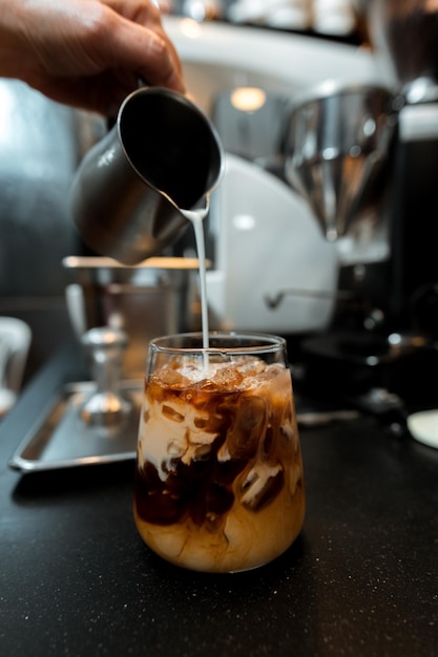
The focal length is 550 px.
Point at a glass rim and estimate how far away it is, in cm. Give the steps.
Pixel: (222, 335)
Opposite edges: (149, 343), (286, 342)
Span in pixels = √((286 - 149)² + (343 - 342)²) = 137 px
True span ≈ 6.9 cm
Distance from the camera = focal length × true span / span in pixels = 550 × 6.9 / 137 = 27.7 cm
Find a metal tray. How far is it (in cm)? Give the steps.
Pixel: (76, 435)
Opposite edges: (9, 460), (139, 412)
Span in pixels = √((139 - 9)² + (460 - 412)²) = 139 px
True span ≈ 9.6 cm
Distance from the camera = focal length × true span / span in pixels = 550 × 9.6 / 139 = 38.0 cm
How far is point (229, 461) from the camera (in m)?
0.241
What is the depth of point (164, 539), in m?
0.247
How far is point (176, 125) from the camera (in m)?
0.328
